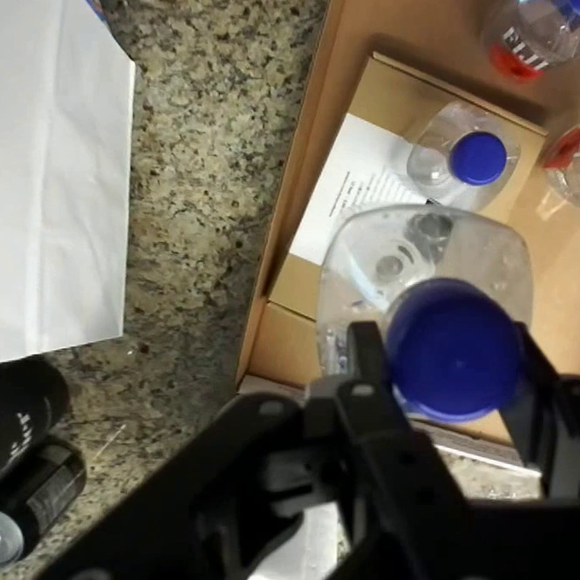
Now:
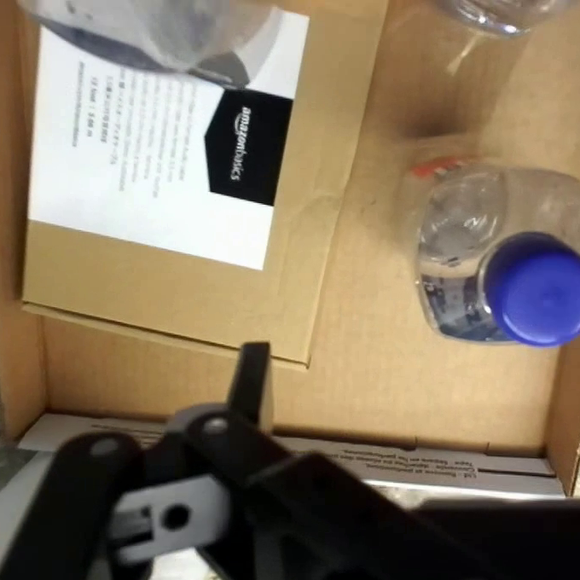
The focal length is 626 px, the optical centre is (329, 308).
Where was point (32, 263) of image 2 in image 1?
[281, 278]
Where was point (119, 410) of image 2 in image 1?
[294, 381]
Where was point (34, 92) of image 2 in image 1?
[307, 178]
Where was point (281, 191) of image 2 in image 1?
hidden
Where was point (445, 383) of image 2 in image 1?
hidden
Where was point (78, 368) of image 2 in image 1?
[276, 349]
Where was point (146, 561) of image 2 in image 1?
on the gripper
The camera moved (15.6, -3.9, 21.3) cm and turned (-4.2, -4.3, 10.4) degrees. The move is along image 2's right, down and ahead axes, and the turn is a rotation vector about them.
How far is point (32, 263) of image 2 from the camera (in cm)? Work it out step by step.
Match in image 1: (281, 278)
Lens distortion: small
Corrected for the turn = (281, 278) rotated by (4.2, 4.3, -10.4) degrees = (319, 237)
Parallax in x = 319 - 32 = 287 px
Pixels from centre = 319 - 329 = -10 px
Depth = (focal length · move right - pixels from centre · move ahead) / parallax = (626 · 15.6 - (-10) · 21.3) / 287 = (9765.6 - (-213)) / 287 = 9978.6 / 287 = 34.8 cm
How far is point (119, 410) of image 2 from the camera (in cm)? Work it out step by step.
Match in image 1: (294, 381)
Lens distortion: small
Corrected for the turn = (294, 381) rotated by (4.2, 4.3, -10.4) degrees = (350, 336)
Parallax in x = 350 - 119 = 231 px
Pixels from centre = 350 - 329 = 21 px
Depth = (focal length · move right - pixels from centre · move ahead) / parallax = (626 · 15.6 - 21 · 21.3) / 231 = (9765.6 - 447.3) / 231 = 9318.3 / 231 = 40.3 cm
